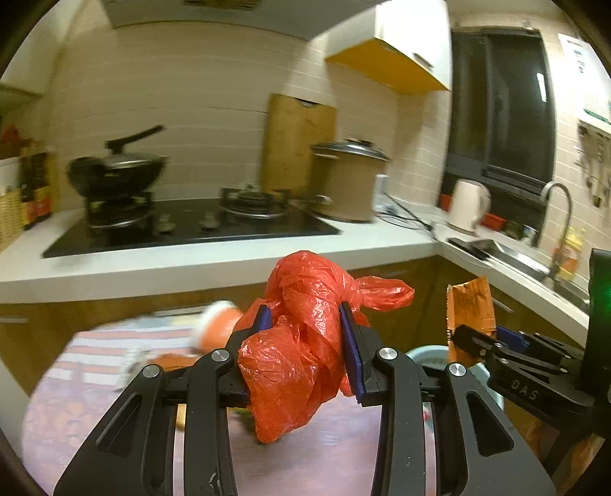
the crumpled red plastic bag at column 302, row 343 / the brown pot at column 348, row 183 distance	0.618 meters
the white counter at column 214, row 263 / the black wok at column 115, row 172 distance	0.314 meters
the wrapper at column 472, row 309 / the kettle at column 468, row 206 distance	0.917 meters
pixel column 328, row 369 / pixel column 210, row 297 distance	0.354 meters
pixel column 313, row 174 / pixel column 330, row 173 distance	0.071 meters
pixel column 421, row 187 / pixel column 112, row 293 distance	1.331 meters
